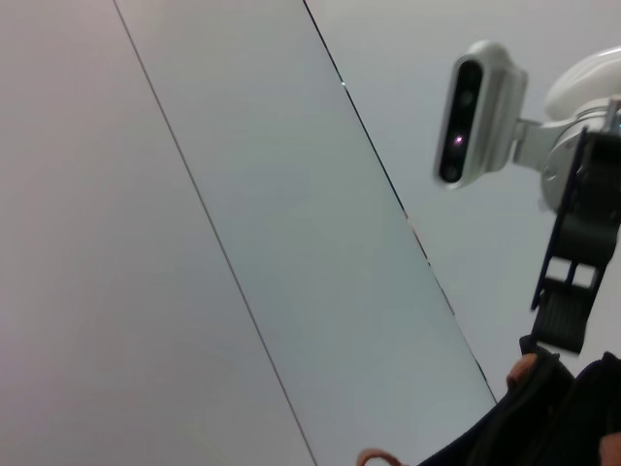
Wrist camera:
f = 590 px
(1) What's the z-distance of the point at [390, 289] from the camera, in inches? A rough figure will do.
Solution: 33
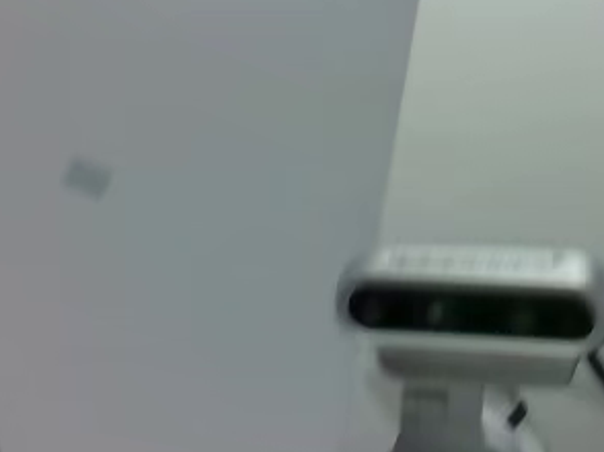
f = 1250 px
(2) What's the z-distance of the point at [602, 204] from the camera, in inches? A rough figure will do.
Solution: 71
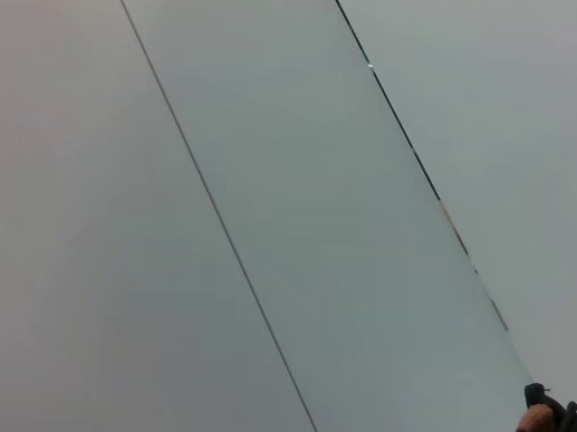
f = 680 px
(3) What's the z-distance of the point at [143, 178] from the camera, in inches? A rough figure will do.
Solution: 24
